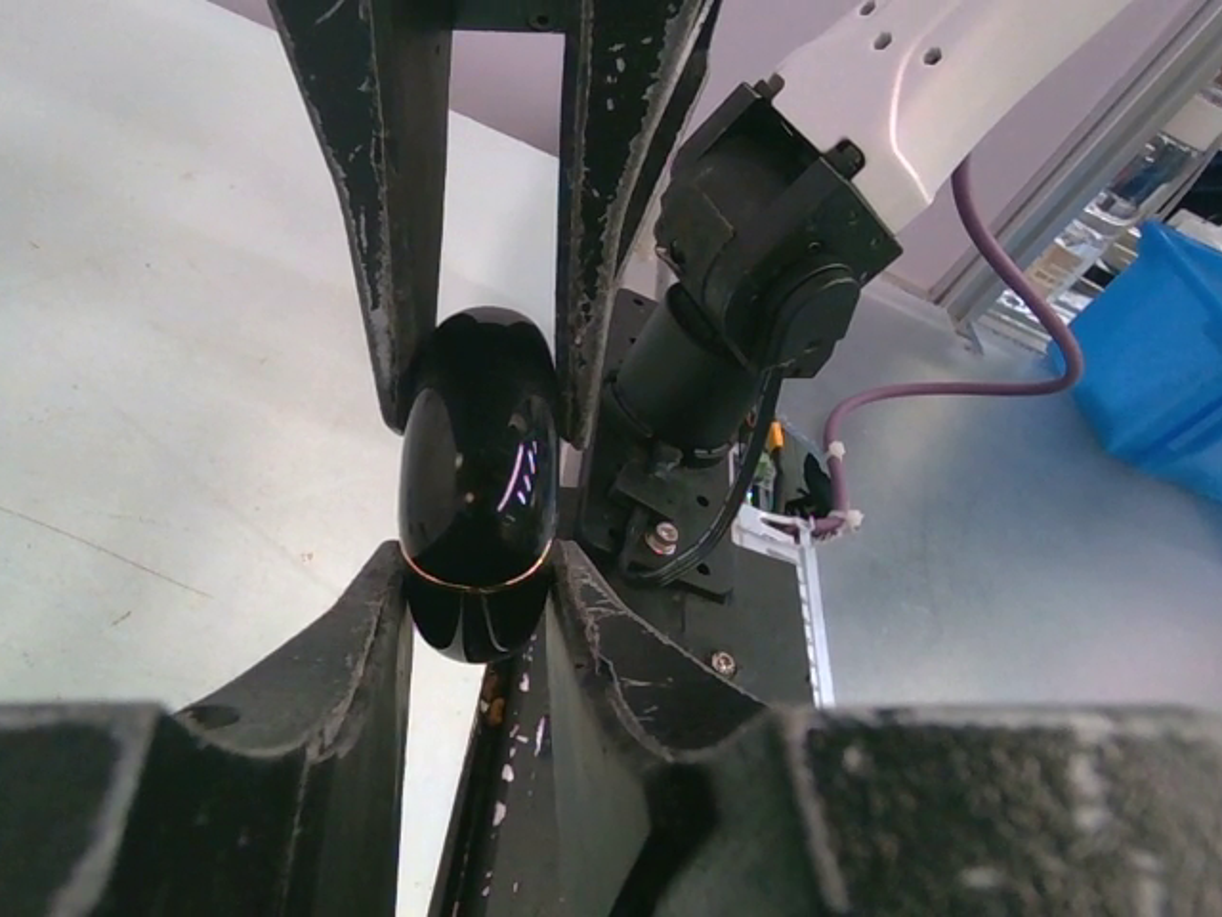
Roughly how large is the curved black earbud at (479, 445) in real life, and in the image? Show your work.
Actual size: about 5.6 cm
Edge pixels: (479, 308), (479, 661)
Size in the image = 661 - 308 = 353 px
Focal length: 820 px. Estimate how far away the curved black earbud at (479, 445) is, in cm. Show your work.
Distance from the camera = focal length * actual size / size in the image = 820 * 5.6 / 353 = 13.0 cm
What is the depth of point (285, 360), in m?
0.35
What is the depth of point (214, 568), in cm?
27.2
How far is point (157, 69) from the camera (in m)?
0.47
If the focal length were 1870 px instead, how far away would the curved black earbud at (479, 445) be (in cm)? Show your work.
Distance from the camera = focal length * actual size / size in the image = 1870 * 5.6 / 353 = 29.7 cm
